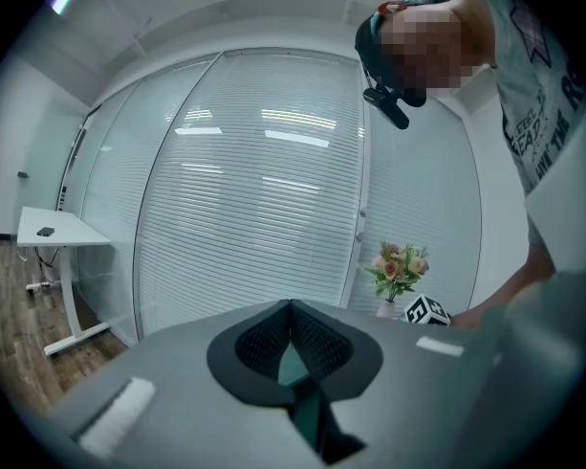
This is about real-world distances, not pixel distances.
Question: How much distance lies between the spot at pixel (400, 184) and the spot at pixel (244, 133), point to point? Reply in plain English.
Answer: approx 808 millimeters

Question: is the camera less than 400 millimeters away from the spot at pixel (289, 291)
Answer: No

Question: What's the camera depth reading for the spot at pixel (257, 281)? Reply in plain English.
Answer: Estimated at 587 millimeters.

